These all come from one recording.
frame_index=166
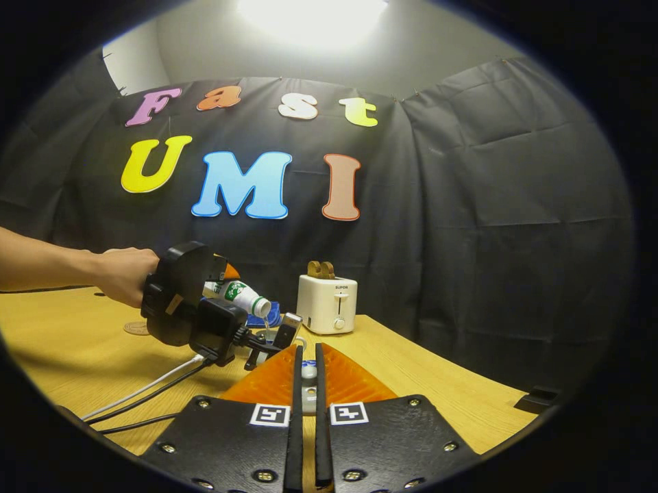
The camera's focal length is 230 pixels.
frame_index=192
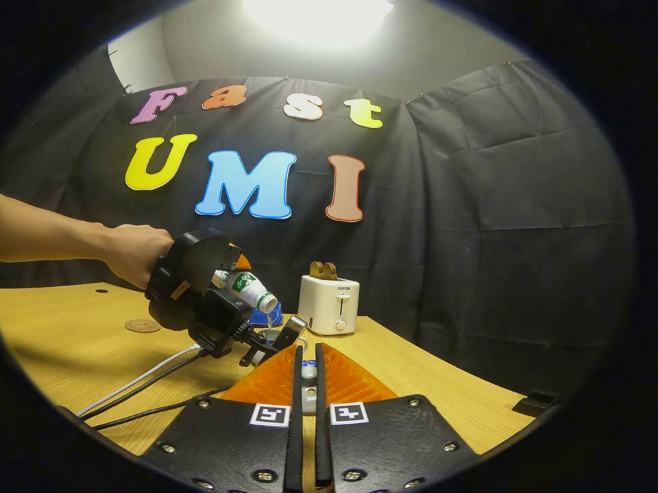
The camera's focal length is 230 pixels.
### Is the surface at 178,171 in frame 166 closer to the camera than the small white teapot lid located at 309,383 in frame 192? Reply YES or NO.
NO

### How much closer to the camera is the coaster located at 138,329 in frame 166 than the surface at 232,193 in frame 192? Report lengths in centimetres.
40.0 centimeters

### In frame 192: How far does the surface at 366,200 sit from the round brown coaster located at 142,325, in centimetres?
approx. 88.6 centimeters

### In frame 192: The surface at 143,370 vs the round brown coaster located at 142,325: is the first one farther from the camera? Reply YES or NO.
NO

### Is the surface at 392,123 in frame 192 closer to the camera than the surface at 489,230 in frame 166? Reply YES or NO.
NO

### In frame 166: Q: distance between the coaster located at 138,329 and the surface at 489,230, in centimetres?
approx. 99.1 centimeters

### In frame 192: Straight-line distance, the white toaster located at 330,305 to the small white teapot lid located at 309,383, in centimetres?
approx. 45.1 centimeters

